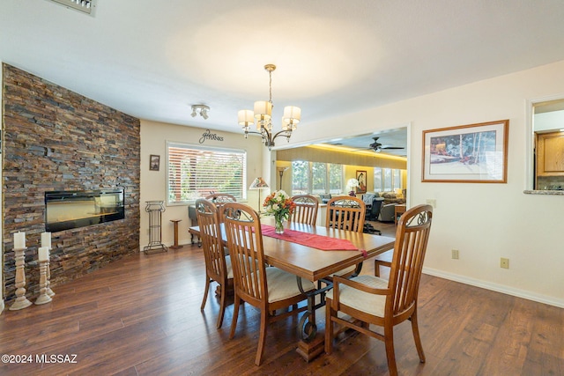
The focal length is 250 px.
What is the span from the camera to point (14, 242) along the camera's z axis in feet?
8.16

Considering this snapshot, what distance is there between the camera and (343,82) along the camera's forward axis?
9.75 ft

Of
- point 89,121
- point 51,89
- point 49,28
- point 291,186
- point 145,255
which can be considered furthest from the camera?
point 291,186

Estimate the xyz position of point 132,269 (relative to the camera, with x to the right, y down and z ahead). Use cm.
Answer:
(-220, 119, 369)

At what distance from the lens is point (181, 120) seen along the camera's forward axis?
15.4 ft

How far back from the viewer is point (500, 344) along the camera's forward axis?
6.36 feet

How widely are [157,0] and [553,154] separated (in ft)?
18.7

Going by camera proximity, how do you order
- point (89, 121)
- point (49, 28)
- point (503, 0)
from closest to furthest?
point (503, 0) < point (49, 28) < point (89, 121)

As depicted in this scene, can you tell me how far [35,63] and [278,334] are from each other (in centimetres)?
351

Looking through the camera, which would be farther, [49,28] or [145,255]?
[145,255]

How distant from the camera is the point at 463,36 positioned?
2041 millimetres

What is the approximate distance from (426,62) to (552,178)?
3606mm

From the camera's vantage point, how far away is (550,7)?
67.3 inches

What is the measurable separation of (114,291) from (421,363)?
3165 mm

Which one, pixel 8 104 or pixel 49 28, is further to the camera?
pixel 8 104

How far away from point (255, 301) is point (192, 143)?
13.8ft

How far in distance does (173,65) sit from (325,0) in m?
1.66

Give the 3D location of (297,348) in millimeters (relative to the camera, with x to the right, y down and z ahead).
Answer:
(115, 1197, 1875)

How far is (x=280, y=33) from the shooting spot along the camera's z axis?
201cm

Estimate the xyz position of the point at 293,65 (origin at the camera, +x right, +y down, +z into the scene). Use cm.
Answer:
(11, -124, 255)

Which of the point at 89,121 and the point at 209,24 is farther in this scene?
the point at 89,121

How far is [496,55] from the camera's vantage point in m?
2.35

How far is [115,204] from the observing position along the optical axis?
4129mm
